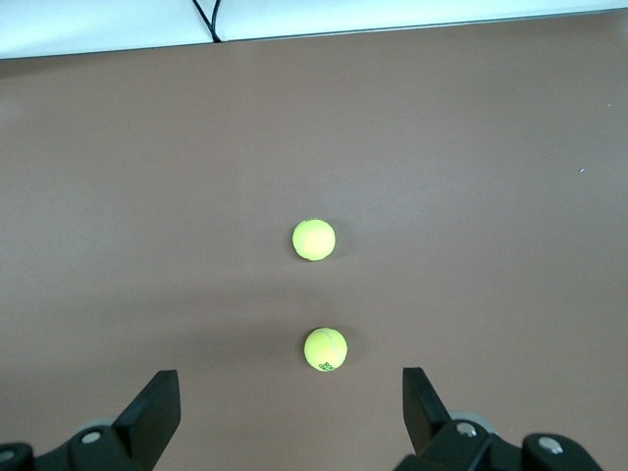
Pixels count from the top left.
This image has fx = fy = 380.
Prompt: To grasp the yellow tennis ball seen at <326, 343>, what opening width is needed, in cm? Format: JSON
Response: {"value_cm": 6.6}

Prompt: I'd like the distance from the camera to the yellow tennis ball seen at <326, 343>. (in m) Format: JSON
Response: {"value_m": 0.584}

